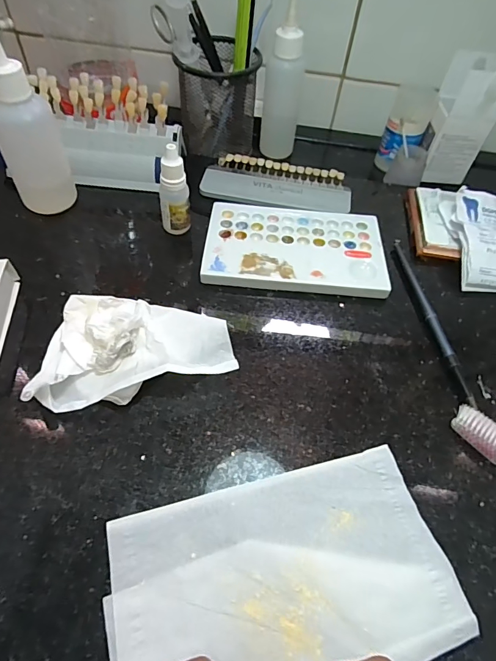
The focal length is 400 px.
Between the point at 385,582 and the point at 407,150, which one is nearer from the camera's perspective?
the point at 385,582

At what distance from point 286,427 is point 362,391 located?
62mm

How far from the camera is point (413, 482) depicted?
0.244 meters

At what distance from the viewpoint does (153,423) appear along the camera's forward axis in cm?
25.5

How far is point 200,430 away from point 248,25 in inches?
14.42

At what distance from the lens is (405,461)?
0.252 metres

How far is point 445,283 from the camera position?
0.348 meters

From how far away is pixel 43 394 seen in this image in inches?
10.01

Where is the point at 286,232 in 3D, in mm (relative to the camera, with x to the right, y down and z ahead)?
(34, -87, 357)

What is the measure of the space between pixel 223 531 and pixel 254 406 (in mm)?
79

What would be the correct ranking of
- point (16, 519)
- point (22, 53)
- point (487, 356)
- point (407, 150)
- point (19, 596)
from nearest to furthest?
1. point (19, 596)
2. point (16, 519)
3. point (487, 356)
4. point (407, 150)
5. point (22, 53)

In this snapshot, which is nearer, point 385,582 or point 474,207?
point 385,582

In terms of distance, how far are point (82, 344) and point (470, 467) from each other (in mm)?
260

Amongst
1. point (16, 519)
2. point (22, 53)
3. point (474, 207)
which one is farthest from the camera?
point (22, 53)

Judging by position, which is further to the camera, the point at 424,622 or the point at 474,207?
the point at 474,207

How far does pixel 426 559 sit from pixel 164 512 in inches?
5.69

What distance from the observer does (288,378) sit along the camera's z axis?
282 mm

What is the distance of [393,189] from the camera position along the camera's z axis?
45.9cm

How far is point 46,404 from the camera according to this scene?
25.2cm

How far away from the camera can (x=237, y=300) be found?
1.053ft

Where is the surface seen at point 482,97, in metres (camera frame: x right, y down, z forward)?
(0.226, -0.225, 0.387)

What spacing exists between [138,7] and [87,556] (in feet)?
1.604

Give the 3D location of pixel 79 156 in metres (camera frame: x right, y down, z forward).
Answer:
(-0.158, -0.163, 0.375)
